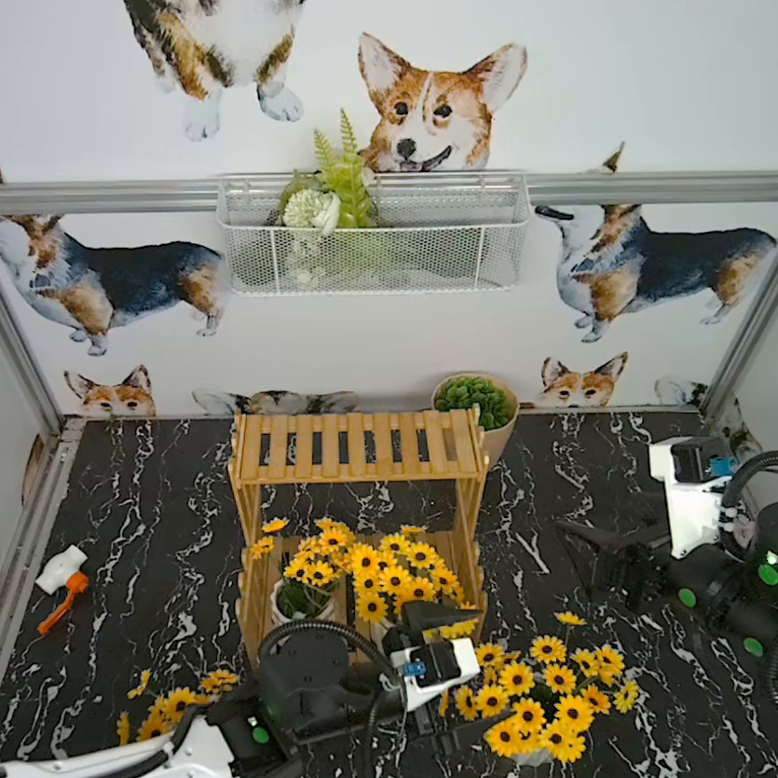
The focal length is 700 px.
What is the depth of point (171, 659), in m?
0.953
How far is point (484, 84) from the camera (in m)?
0.868
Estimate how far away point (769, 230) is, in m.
1.030
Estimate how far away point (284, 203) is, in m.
0.881
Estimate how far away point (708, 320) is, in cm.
114.7
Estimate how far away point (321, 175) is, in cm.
82.2
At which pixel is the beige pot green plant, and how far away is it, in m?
(496, 402), 1.110 m
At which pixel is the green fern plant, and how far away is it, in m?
(334, 195), 0.833 m
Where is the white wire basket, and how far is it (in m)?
(470, 238), 0.870 m
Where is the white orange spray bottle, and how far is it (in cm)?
(65, 573), 100.6 cm
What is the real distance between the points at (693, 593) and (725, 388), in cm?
81.7
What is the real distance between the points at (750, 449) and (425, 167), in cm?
73.7
